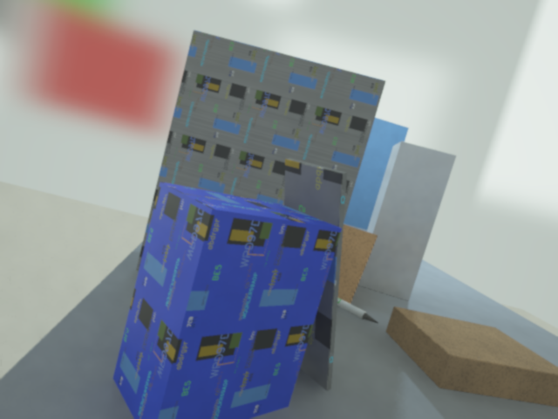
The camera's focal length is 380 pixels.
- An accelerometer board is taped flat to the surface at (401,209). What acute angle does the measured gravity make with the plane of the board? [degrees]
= 0
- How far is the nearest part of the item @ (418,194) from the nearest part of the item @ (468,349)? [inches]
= 5.5
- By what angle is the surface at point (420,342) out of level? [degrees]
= 90
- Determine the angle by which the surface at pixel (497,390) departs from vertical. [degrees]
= 0
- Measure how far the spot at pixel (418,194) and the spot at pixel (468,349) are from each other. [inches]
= 10.8
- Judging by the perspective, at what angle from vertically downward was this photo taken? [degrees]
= 84
